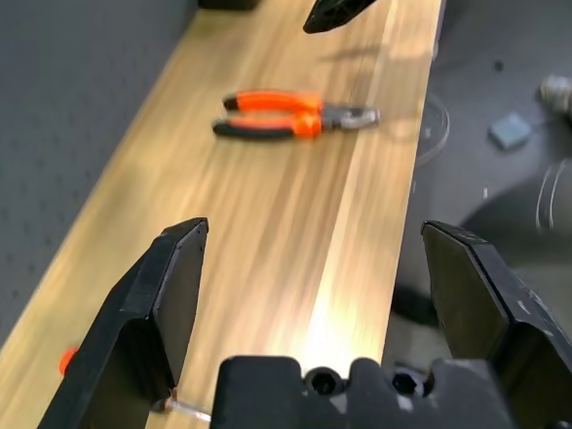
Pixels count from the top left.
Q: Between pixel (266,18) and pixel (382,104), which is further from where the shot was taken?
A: pixel (266,18)
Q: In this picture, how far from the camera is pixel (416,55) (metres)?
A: 0.39
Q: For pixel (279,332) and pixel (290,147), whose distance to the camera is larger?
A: pixel (290,147)
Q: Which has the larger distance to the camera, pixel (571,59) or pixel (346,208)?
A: pixel (571,59)
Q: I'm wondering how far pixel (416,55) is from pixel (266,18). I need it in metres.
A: 0.18
